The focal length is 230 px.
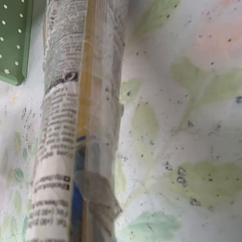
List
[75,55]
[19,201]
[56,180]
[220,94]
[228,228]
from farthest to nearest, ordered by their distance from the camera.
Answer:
1. [19,201]
2. [220,94]
3. [228,228]
4. [75,55]
5. [56,180]

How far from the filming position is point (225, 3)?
0.186m

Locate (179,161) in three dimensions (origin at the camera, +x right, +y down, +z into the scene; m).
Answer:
(0.038, 0.028, 0.175)

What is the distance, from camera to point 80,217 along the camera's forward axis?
69 mm

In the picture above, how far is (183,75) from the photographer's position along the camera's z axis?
192mm

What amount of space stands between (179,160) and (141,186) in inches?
1.34

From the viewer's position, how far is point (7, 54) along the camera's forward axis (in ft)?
1.211

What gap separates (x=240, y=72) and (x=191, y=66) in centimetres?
3.1

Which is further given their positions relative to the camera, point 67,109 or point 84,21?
point 84,21

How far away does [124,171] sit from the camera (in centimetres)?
20.2

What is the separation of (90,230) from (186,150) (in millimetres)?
117

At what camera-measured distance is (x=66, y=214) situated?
6.8 cm

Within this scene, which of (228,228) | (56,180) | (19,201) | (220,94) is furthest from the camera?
(19,201)

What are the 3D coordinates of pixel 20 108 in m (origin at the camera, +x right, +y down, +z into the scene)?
(-0.171, -0.021, 0.374)

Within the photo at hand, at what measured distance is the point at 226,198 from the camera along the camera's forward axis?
15.1cm

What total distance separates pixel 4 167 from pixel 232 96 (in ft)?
1.133

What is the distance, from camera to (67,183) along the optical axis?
73 mm

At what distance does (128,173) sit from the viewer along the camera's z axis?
198 millimetres

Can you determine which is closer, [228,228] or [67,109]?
[67,109]

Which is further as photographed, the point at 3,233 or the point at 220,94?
the point at 3,233

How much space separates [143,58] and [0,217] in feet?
1.028

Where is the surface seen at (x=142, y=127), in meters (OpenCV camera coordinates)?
(0.015, 0.006, 0.202)

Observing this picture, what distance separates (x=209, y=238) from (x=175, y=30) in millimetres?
143
